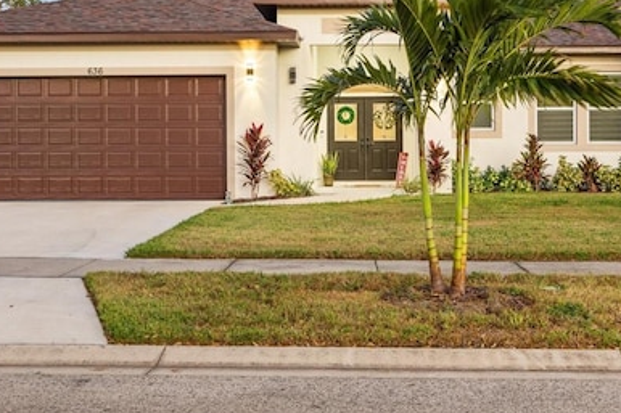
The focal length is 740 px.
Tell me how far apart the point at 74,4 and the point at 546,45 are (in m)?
11.3

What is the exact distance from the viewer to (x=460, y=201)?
6.72 m

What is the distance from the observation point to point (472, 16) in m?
6.31

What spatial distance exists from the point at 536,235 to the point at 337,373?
20.3 feet

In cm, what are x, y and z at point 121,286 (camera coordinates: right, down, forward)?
(-190, 81, 772)

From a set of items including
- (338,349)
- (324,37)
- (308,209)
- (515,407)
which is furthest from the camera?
(324,37)

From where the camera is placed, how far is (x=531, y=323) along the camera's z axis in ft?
19.7

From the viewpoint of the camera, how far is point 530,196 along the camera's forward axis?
15.6 m

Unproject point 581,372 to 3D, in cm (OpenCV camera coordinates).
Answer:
(195, 119, 529)

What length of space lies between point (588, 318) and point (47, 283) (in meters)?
5.50

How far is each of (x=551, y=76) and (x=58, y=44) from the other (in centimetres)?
1241

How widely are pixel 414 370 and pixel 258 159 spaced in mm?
10951

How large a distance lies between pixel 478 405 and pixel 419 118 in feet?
10.3

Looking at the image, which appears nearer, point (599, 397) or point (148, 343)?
point (599, 397)

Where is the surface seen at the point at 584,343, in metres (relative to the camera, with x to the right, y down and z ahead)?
(2.10, 1.05, 5.61)

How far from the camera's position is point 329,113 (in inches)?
775

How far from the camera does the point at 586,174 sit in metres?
17.6

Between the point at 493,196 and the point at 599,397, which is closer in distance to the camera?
the point at 599,397

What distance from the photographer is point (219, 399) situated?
4842 mm

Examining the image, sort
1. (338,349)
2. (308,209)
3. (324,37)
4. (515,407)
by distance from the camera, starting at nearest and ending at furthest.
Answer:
(515,407), (338,349), (308,209), (324,37)

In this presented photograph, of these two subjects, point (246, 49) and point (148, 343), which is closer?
point (148, 343)

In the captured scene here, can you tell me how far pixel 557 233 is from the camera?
10.8 meters

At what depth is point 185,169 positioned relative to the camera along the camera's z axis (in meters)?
16.3
